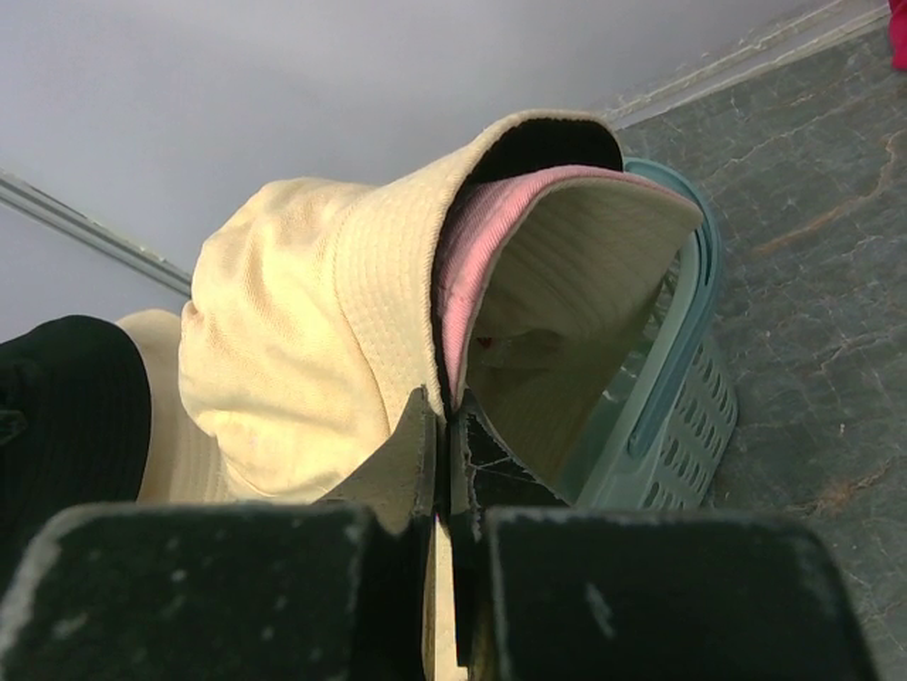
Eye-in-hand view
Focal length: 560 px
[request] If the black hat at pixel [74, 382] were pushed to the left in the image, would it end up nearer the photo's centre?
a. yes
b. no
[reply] b.
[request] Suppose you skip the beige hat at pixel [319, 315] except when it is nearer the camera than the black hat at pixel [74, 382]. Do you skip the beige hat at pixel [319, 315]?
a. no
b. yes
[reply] a.
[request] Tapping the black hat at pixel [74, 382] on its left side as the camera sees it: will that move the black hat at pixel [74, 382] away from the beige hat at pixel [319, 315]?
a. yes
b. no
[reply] b.
